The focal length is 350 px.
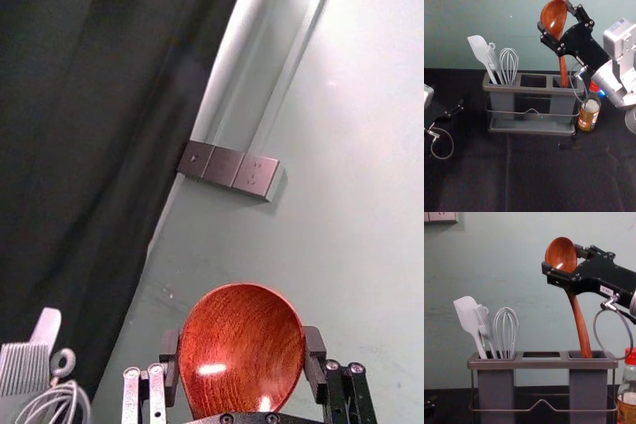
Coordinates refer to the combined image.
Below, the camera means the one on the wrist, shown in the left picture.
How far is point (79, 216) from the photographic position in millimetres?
788

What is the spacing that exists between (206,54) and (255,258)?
527 mm

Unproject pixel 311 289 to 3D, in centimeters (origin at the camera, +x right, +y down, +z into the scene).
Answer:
(19.2, 14.9, 66.6)

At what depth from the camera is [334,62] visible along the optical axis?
740 millimetres

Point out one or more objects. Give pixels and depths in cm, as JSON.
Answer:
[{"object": "bowl", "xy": [241, 354], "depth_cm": 16.0}]

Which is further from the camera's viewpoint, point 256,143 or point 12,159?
point 256,143

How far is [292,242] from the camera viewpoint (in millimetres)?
704

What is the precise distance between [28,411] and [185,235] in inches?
24.75

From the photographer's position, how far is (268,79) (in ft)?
2.685

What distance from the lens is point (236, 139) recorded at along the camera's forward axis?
2.717 ft

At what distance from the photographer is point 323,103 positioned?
0.734 metres

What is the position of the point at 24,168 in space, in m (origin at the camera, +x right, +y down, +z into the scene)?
(-0.380, -0.087, 0.705)

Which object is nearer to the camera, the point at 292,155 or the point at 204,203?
the point at 292,155

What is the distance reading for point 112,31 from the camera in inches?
28.93

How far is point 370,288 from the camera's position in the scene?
24.15 inches

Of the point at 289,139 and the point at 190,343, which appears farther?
the point at 289,139

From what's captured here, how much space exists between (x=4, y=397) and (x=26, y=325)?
650 millimetres

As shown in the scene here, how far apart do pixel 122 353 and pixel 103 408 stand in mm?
144
